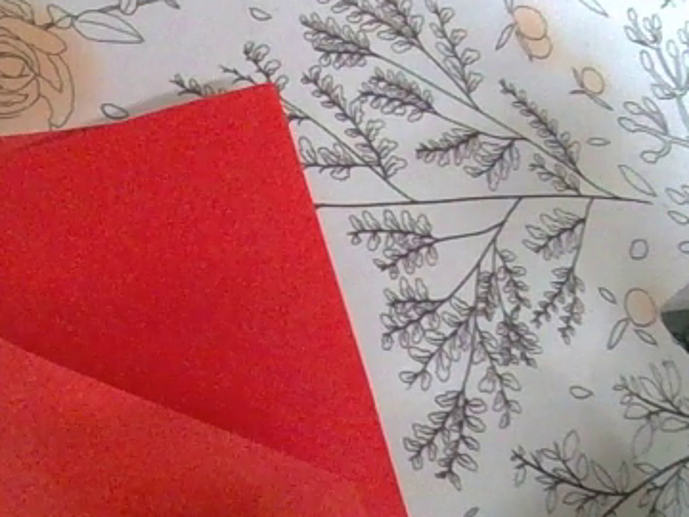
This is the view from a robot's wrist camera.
> Report the depth value at the spot at column 678, row 43. I need it in cm.
20.7
> Report the depth value at the spot at column 198, row 33. I need it in cm.
14.0
> Report the depth value at the spot at column 58, row 408. I need it in cm.
10.7
